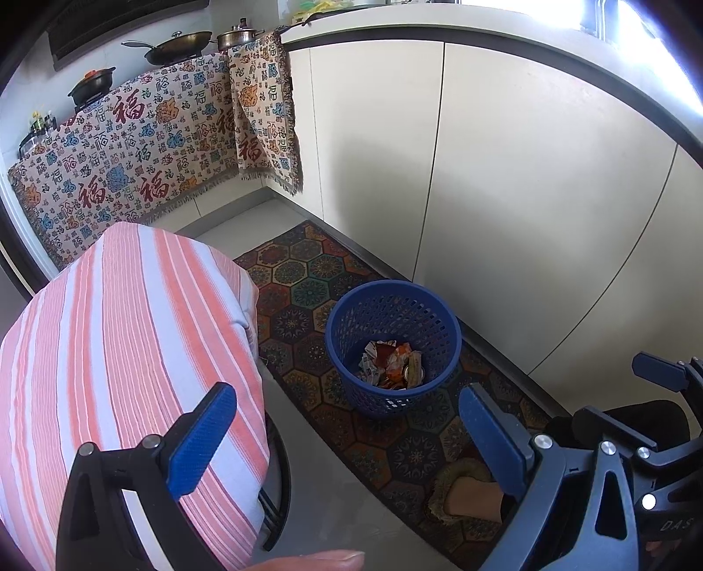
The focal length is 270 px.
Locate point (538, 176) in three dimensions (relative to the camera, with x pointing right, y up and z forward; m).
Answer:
(0.312, 0.202, 0.322)

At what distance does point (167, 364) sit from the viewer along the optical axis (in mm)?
206

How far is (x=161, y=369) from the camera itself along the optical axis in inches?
7.97

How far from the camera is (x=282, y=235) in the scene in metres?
1.06

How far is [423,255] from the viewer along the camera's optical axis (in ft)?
2.16

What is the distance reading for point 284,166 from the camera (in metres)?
0.86

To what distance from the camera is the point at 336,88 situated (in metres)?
0.52

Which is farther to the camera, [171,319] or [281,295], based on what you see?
[281,295]

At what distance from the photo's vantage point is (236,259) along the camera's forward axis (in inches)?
38.55

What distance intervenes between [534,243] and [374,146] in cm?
41.7

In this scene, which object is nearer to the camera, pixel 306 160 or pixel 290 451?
pixel 290 451

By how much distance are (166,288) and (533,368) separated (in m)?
0.74

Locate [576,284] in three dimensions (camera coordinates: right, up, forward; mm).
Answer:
(414, 29, 354)

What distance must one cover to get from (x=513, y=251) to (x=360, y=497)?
0.62 m

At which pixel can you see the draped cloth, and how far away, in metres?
(132,343), 0.220 metres

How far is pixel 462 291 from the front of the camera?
2.017 ft

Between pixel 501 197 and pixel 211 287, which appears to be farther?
pixel 501 197

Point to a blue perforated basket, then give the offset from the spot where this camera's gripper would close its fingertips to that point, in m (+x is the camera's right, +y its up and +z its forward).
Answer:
(392,347), offset (0.114, -0.081, 0.520)

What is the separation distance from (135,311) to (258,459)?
224 mm

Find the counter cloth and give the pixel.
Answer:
[132,145]
